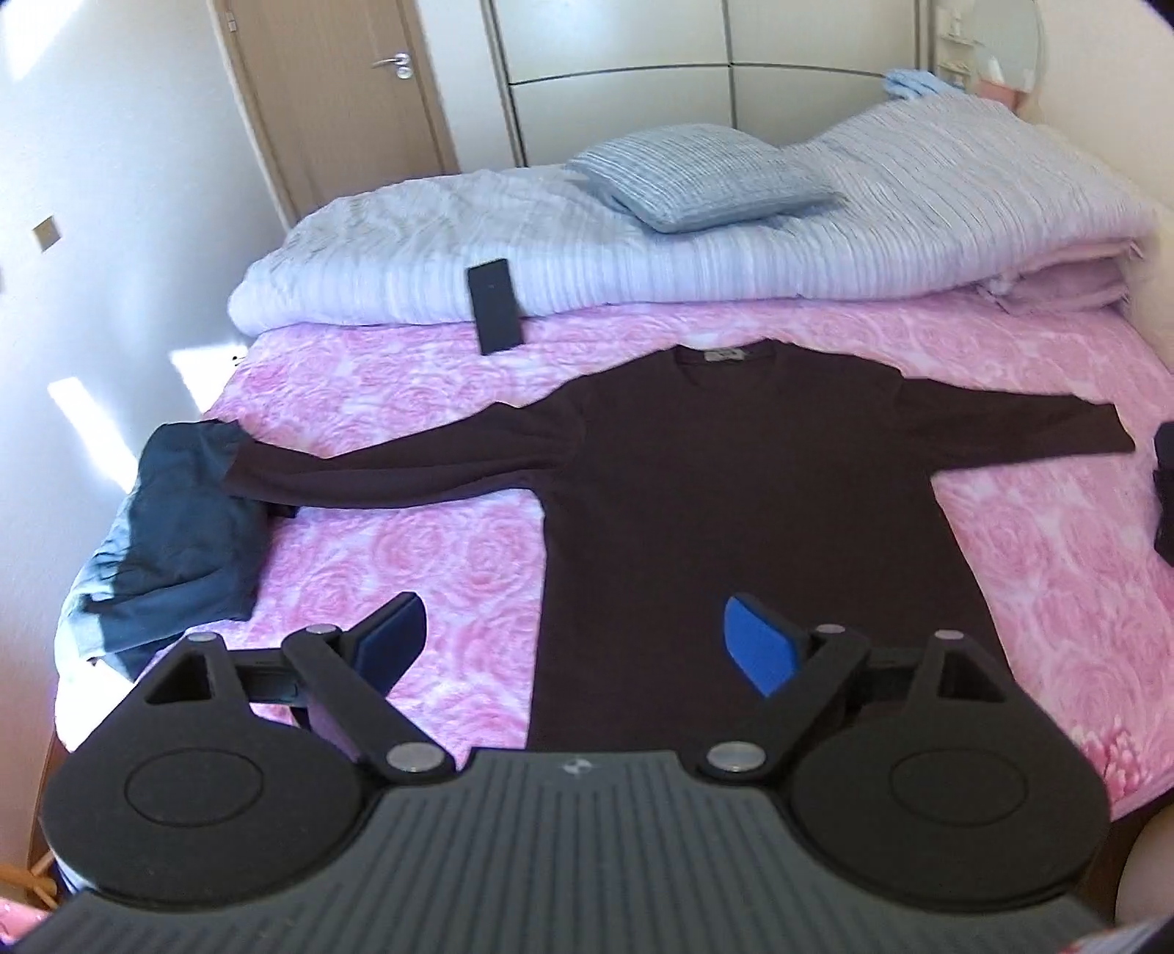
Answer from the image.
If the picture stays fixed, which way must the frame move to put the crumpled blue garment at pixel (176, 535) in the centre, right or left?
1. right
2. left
2. left
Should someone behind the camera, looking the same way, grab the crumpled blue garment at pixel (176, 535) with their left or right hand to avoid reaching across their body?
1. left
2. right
1. left
